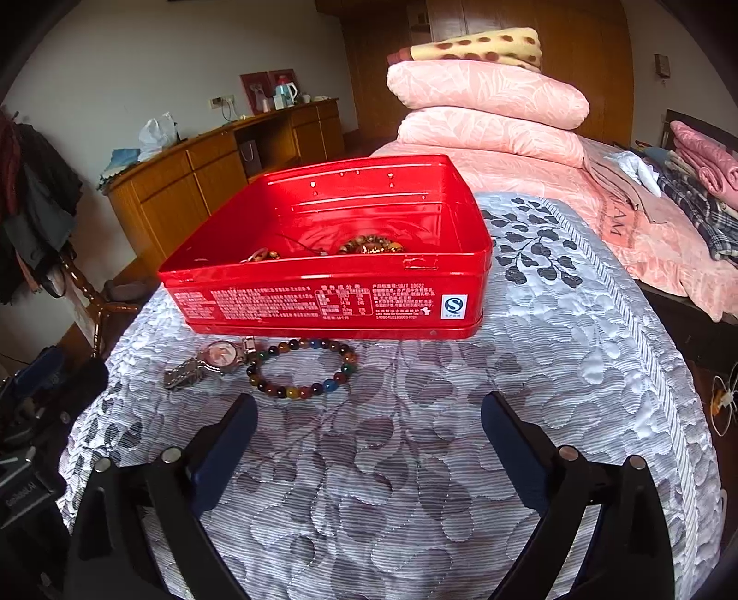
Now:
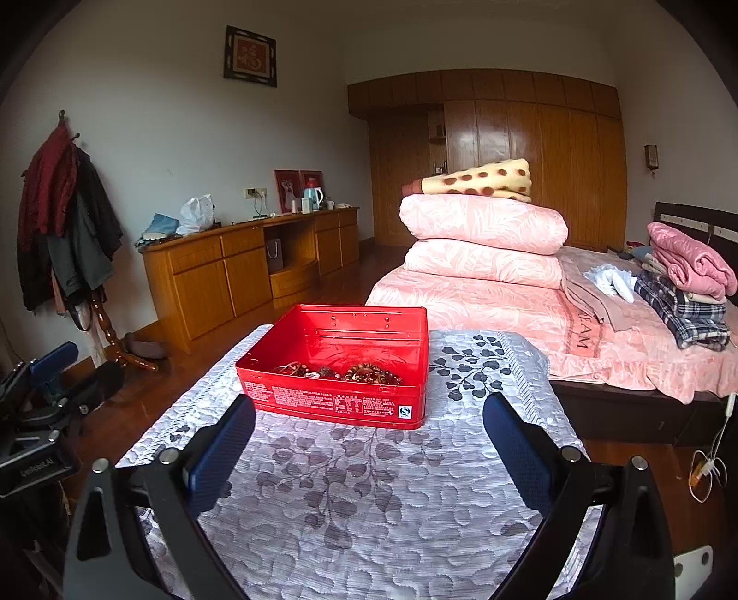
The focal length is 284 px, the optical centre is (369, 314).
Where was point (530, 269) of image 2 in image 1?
[548, 142]
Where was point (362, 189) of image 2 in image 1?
[340, 84]
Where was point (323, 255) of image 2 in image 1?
[304, 150]
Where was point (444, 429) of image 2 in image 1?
[516, 335]
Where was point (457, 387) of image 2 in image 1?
[513, 263]
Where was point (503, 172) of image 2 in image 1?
[508, 38]
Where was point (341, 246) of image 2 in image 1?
[323, 139]
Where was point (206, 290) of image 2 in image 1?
[180, 209]
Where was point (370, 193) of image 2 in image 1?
[349, 85]
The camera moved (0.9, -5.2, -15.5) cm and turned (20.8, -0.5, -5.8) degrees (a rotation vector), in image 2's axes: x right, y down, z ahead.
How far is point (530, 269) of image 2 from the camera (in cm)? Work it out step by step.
Match in image 1: (548, 142)
Lens distortion: too large to triangulate
Estimated depth ≈ 91.0 cm
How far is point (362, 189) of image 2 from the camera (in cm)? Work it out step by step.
Match in image 1: (340, 84)
Lens distortion: too large to triangulate
Estimated depth ≈ 390.7 cm
